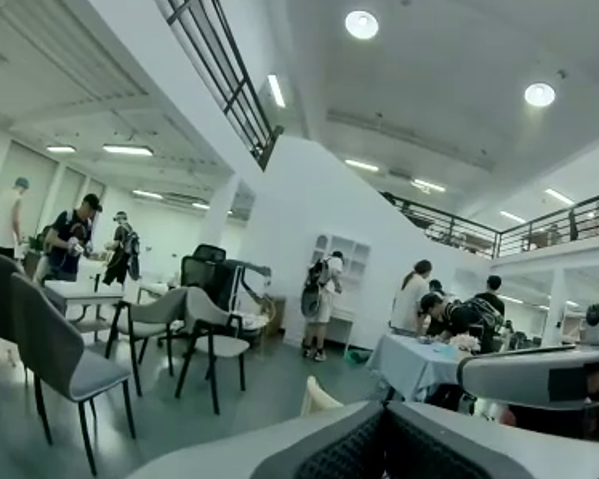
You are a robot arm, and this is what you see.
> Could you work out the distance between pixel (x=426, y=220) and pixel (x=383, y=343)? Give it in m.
4.7
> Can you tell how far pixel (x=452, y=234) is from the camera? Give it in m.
5.5
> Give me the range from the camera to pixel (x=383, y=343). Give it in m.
2.0
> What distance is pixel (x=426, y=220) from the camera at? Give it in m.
5.7
